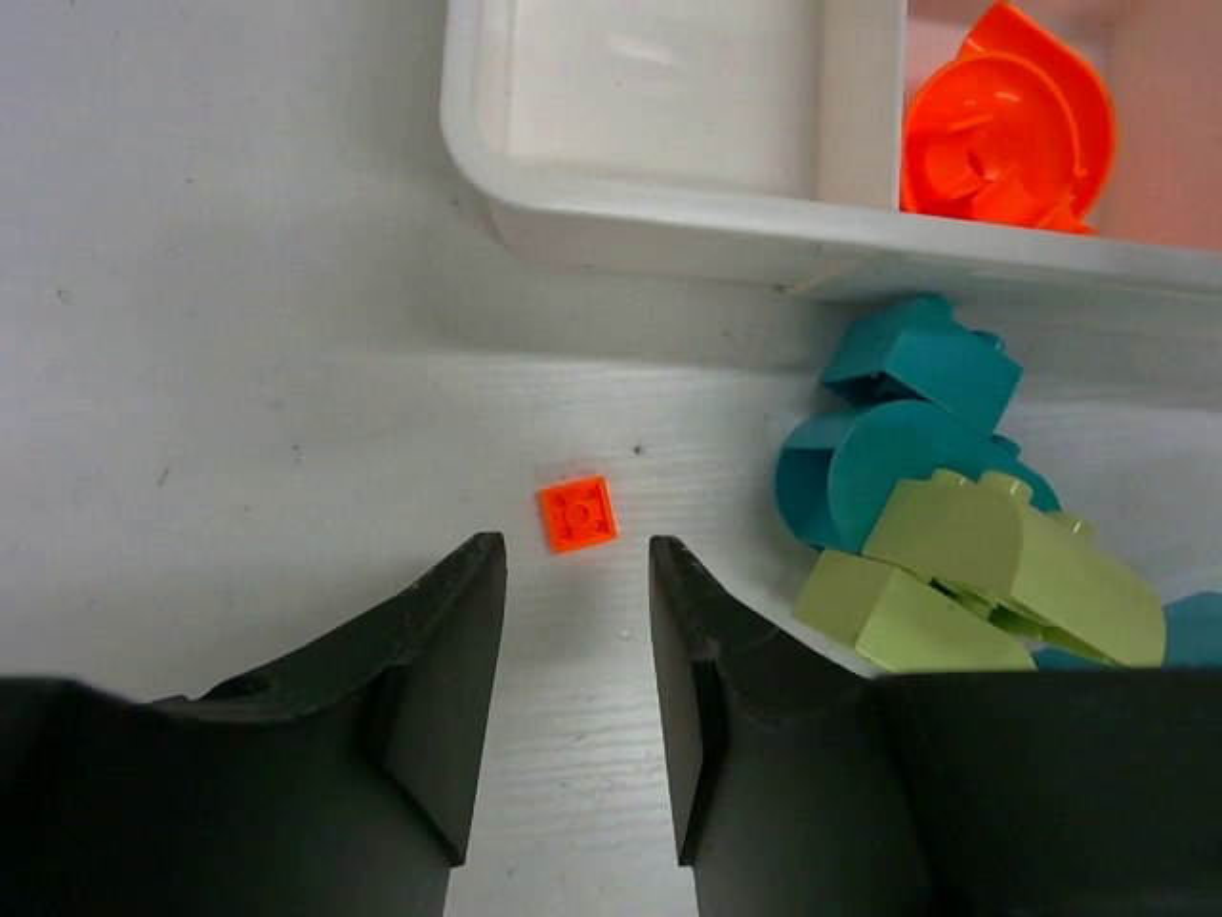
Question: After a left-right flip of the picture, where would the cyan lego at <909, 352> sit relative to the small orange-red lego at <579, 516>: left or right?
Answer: left

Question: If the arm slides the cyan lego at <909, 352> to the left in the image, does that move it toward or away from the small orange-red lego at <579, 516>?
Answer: toward

